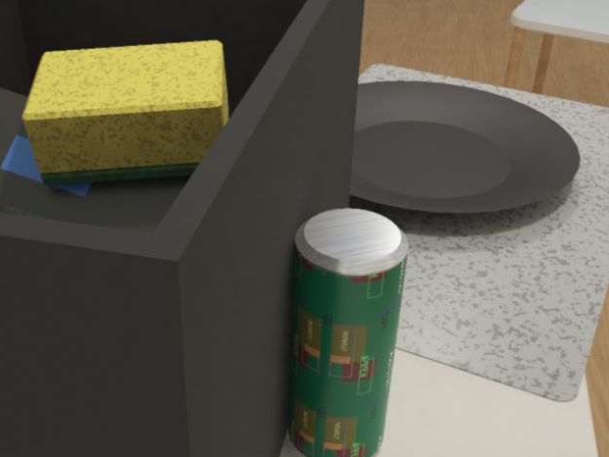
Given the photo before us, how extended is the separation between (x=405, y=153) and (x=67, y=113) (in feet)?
1.413

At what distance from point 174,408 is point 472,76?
2.654 meters

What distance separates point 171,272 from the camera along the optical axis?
0.650 ft

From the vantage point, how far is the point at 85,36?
578 millimetres

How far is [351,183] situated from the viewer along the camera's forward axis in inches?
25.96

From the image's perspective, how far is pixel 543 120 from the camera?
2.475 feet

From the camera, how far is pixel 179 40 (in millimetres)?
565

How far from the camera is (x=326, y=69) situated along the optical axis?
15.83 inches

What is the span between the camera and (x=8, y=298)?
0.214 m

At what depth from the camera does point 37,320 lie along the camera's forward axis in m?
0.216

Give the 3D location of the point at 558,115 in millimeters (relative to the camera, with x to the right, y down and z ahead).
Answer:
(258, -115, 819)

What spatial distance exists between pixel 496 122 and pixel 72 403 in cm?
61.7

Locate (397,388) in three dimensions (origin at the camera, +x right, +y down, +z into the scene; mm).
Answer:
(56, 96, 476)

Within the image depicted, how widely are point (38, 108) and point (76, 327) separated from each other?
16.1cm

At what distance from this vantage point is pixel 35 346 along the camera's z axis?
22.2 cm

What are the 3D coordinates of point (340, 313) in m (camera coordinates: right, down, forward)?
(0.017, 0.039, 0.363)
